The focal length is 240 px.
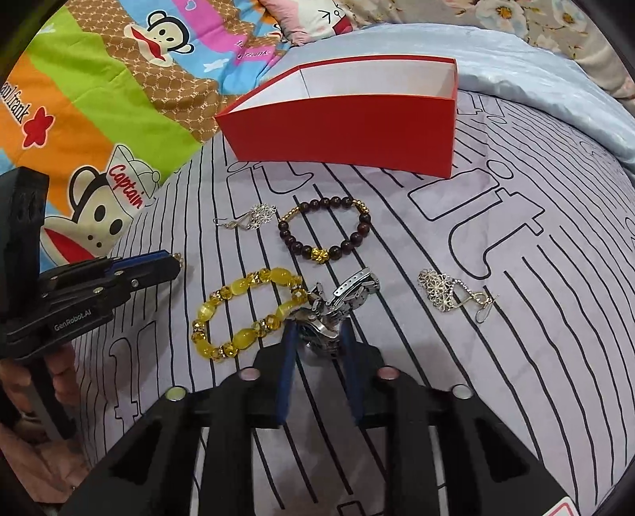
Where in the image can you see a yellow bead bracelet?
(246,313)

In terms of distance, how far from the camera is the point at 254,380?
7.4 centimetres

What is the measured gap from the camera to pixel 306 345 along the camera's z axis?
0.128 meters

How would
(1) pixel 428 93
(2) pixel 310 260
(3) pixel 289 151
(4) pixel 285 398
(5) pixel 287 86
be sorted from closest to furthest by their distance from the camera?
(4) pixel 285 398, (2) pixel 310 260, (3) pixel 289 151, (1) pixel 428 93, (5) pixel 287 86

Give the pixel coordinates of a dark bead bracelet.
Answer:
[326, 230]

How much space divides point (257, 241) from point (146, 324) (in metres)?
0.124

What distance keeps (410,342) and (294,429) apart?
74 mm

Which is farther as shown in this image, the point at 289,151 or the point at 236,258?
the point at 289,151

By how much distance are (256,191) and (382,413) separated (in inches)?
8.01

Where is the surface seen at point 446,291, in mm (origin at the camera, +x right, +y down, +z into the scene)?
(70, 13, 121)

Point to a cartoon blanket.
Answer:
(99, 99)

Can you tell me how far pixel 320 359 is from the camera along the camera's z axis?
0.122 meters

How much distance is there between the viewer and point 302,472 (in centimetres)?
9.0

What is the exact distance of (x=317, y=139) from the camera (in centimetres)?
18.6

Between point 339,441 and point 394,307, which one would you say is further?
point 394,307

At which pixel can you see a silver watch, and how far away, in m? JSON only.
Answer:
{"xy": [337, 305], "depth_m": 0.128}

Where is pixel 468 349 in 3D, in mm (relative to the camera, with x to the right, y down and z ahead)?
(75, 41, 102)

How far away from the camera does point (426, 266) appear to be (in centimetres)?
13.3

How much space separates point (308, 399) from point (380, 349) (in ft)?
0.147

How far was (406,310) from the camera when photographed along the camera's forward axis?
124 millimetres

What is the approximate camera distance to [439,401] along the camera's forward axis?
0.210 feet
